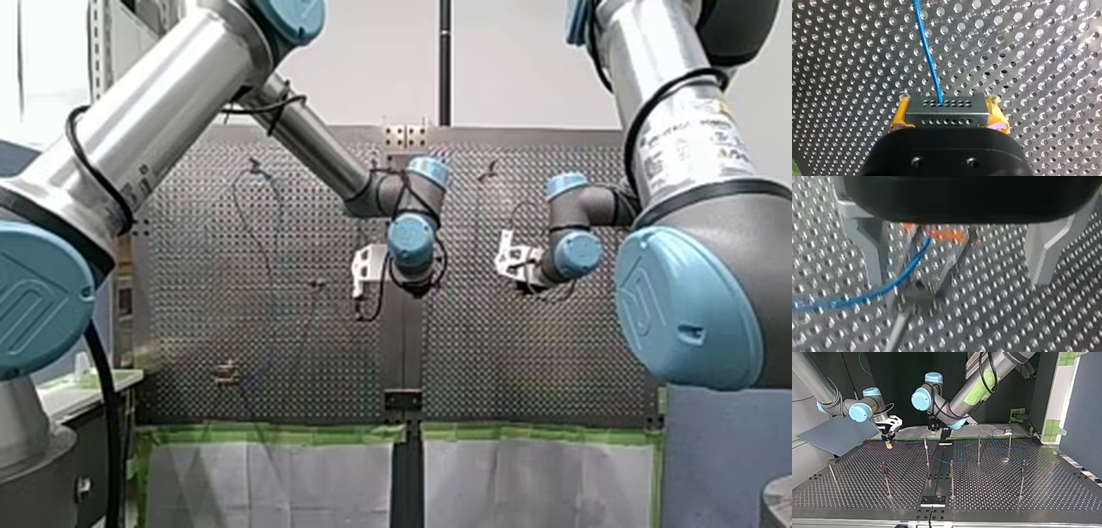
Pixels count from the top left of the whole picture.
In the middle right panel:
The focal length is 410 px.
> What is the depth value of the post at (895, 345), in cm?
27.1cm
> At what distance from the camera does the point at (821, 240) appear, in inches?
16.3in
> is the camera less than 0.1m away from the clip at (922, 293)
No
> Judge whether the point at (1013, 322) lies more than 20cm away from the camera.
Yes
